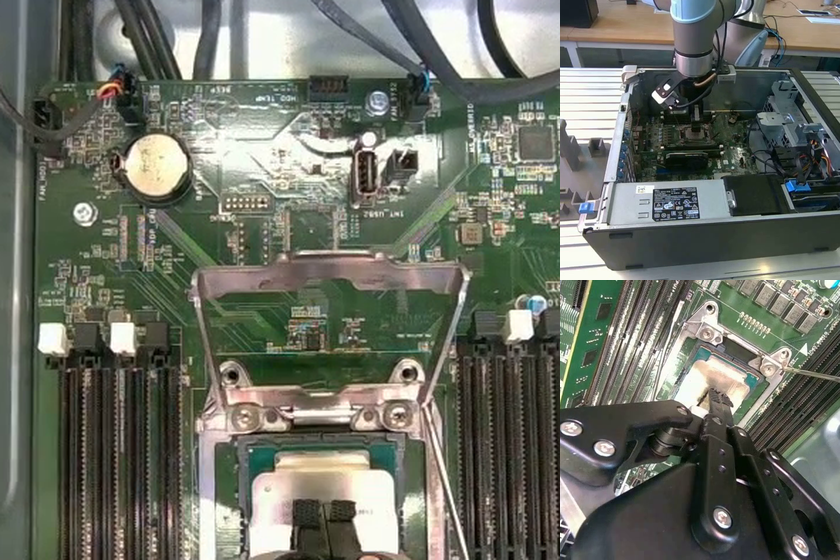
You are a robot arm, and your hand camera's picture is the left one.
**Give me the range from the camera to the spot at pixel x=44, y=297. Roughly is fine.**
Maybe 18cm.

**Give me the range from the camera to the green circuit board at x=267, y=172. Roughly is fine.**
Maybe 18cm.

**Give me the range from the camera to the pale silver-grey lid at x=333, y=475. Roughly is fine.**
Maybe 16cm.

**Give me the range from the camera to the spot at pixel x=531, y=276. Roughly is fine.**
Maybe 18cm.

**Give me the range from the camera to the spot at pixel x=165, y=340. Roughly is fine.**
Maybe 16cm.

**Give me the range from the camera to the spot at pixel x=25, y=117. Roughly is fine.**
Maybe 18cm.

